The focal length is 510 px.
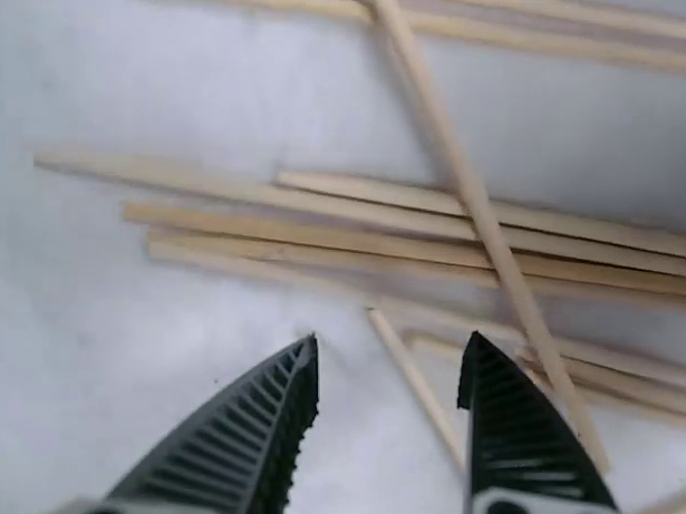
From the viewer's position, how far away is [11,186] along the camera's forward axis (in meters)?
0.14

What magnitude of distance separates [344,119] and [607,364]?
11.4 cm

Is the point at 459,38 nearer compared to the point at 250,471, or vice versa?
the point at 250,471

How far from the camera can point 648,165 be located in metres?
0.13

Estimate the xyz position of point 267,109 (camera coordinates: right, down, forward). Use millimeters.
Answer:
(-19, -37, 128)

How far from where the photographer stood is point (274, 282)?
0.493 feet

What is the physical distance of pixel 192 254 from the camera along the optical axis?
14.6 centimetres

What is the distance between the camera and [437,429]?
0.18 metres

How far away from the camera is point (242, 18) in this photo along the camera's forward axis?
119 millimetres

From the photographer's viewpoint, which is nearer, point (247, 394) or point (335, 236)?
point (247, 394)

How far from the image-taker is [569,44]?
4.75 inches

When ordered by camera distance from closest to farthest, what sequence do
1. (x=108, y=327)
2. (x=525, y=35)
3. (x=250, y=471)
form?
1. (x=250, y=471)
2. (x=525, y=35)
3. (x=108, y=327)

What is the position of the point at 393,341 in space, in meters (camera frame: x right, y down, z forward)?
(0.016, 0.027, 0.160)

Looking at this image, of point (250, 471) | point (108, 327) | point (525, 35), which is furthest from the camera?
point (108, 327)

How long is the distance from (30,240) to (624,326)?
178 mm

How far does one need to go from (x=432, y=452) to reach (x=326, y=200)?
0.10 meters

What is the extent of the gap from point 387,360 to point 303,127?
0.08 m

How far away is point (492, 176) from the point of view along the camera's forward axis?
5.30 inches

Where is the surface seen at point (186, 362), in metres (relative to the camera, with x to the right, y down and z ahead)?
(-0.051, 0.034, 0.164)

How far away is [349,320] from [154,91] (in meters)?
0.08

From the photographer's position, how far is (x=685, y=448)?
0.596 feet

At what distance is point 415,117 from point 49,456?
6.85 inches

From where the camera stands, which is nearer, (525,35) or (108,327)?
(525,35)
